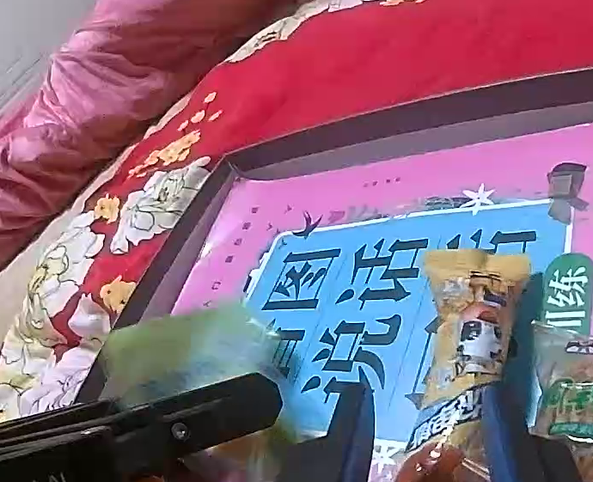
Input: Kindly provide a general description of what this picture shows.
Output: A dark gripper is positioned over several small wrapped items on a pink and blue surface printed with Chinese characters, which has a dark raised rim and rests on red floral fabric.
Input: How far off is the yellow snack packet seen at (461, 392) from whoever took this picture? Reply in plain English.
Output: Relative to the camera, the yellow snack packet seen at (461, 392) sits at a depth of 14.4 centimetres.
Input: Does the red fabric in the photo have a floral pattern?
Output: Yes, it does.
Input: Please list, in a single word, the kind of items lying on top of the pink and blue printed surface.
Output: Packets
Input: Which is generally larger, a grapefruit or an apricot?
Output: A grapefruit is generally larger than an apricot.
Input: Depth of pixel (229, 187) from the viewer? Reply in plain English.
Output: Looking through the camera, pixel (229, 187) is about 36.2 centimetres away.
